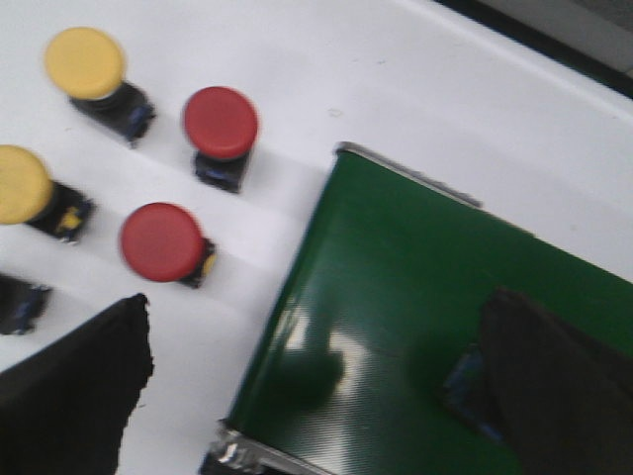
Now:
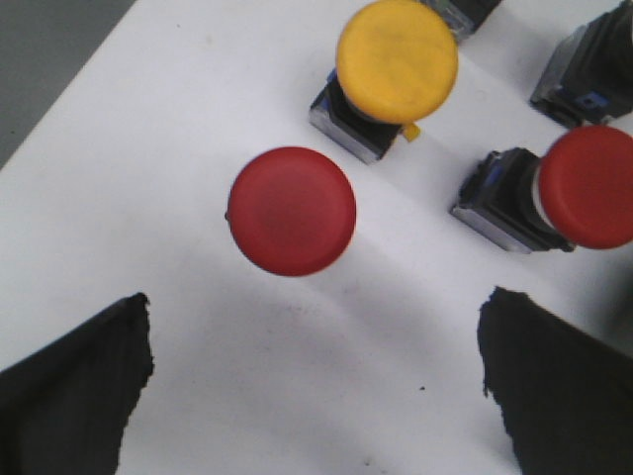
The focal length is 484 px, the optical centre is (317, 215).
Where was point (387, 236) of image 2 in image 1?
[94, 298]
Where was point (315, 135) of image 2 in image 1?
[27, 232]
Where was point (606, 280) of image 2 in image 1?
[273, 298]
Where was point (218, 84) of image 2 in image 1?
out of view
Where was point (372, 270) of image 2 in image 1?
hidden
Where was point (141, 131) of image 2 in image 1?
out of view
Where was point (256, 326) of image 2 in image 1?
out of view
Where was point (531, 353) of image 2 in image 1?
on the gripper
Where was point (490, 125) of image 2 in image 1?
[167, 200]
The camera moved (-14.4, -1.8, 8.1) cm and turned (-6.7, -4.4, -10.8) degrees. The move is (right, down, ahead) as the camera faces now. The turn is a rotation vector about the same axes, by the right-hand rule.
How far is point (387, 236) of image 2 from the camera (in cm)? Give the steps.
Same point in image 1: (94, 298)
Lens distortion: small
Corrected for the turn = (94, 298) rotated by (6.7, 4.4, 10.8) degrees = (133, 201)
Shift in x = 133 - 387 = -254 px
Pixels from centre = 133 - 317 = -184 px
Depth = (focal length * move right - pixels from centre * move ahead) / shift = (484 * (-14.4) - (-184) * 8.1) / (-254) = (-6969.6 - (-1490.4)) / (-254) = -5479.2 / (-254) = 21.6 cm
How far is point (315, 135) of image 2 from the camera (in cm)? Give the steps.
Same point in image 1: (27, 232)
Lens distortion: small
Corrected for the turn = (27, 232) rotated by (6.7, 4.4, 10.8) degrees = (80, 127)
Shift in x = 80 - 315 = -235 px
Pixels from centre = 80 - 317 = -237 px
Depth = (focal length * move right - pixels from centre * move ahead) / shift = (484 * (-14.4) - (-237) * 8.1) / (-235) = (-6969.6 - (-1919.7)) / (-235) = -5049.9 / (-235) = 21.5 cm
